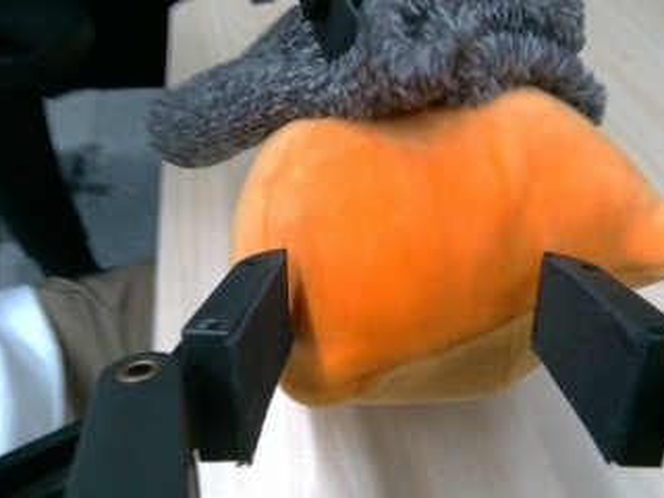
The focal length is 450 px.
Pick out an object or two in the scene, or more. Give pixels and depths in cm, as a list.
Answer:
- grey cloth (397, 50): 11.2 cm
- orange plush (428, 237): 11.4 cm

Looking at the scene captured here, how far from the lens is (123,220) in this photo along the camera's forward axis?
4.037 ft

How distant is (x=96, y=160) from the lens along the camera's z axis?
139.6 centimetres

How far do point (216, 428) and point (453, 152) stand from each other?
8.7cm

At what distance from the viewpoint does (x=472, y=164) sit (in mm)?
116

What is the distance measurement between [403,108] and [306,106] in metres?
0.027

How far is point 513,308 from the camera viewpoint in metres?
0.103

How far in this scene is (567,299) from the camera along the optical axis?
0.083m

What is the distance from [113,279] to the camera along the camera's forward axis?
0.358 metres

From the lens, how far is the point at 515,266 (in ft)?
0.324

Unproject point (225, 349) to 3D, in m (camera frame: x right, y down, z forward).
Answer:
(-0.015, 0.015, 0.067)

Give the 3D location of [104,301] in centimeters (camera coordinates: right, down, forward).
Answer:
(-16.2, 3.8, 33.7)

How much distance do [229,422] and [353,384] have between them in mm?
51

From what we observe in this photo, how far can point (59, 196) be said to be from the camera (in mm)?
448

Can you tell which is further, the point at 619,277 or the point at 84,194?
the point at 84,194

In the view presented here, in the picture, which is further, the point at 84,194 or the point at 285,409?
the point at 84,194

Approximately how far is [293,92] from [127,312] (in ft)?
0.855
